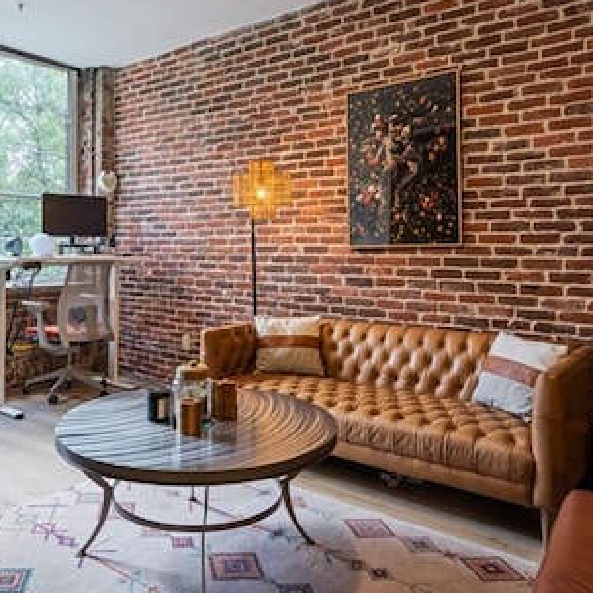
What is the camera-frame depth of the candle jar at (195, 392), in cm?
222.7
